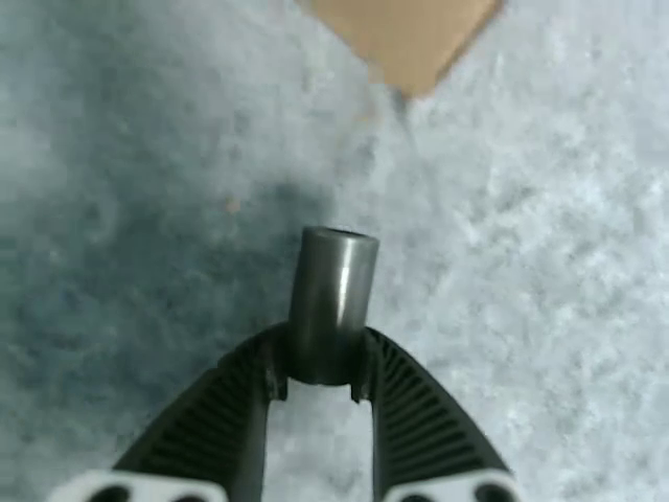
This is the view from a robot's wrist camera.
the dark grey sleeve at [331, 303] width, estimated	2 cm
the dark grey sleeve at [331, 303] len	4 cm
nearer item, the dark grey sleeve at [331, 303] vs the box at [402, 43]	the dark grey sleeve
